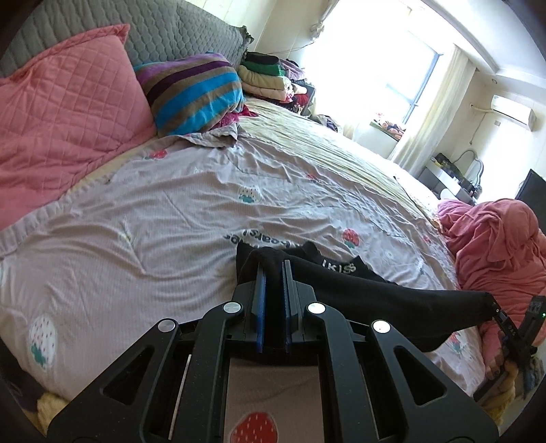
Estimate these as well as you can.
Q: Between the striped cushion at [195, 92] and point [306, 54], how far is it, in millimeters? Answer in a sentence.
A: The 3D distance between point [306, 54] and the striped cushion at [195, 92] comes to 2325 millimeters.
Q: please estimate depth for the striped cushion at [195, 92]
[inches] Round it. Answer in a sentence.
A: From where the picture was taken, the striped cushion at [195, 92] is about 23 inches away.
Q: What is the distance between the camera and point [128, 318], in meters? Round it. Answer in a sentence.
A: In camera coordinates, point [128, 318] has a depth of 0.20 meters.
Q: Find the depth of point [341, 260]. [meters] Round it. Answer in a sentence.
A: In camera coordinates, point [341, 260] has a depth of 0.46 meters.
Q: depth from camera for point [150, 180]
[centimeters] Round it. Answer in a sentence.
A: Point [150, 180] has a depth from the camera of 41 centimeters.
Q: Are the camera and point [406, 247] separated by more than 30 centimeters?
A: yes
